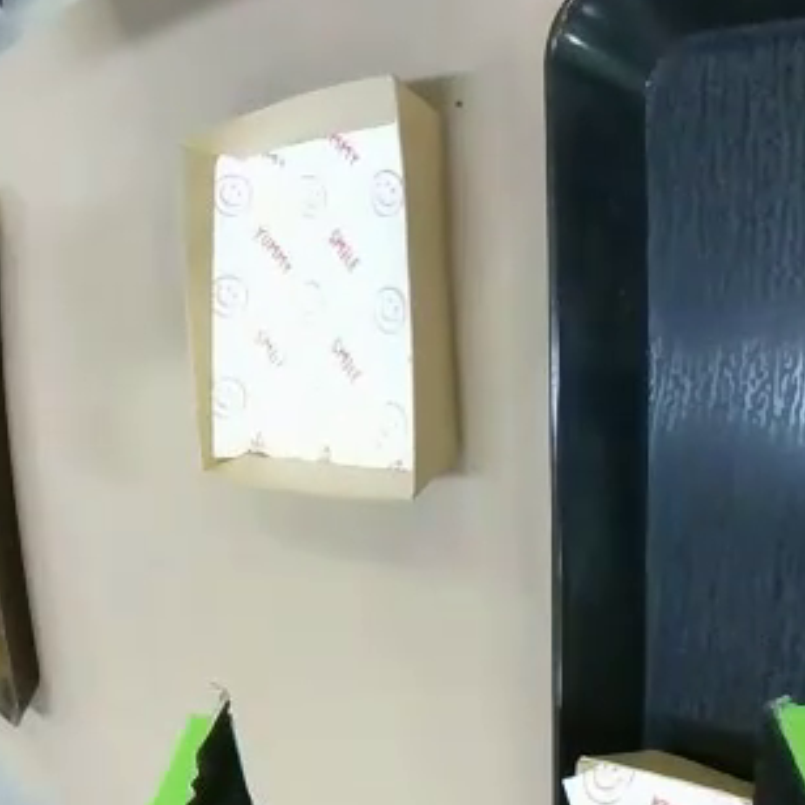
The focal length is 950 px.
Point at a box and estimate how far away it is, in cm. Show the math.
Location: (317, 262)
Opposite edges: (307, 96), (330, 495)
Span in the image = √((330 - 307)² + (495 - 96)²) = 400 px
Physical span ≈ 15.6 cm
Depth = focal length · physical span / span in the image = 950 · 15.6 / 400 = 37.0 cm
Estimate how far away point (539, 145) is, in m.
0.303
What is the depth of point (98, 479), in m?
0.536
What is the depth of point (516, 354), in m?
0.324
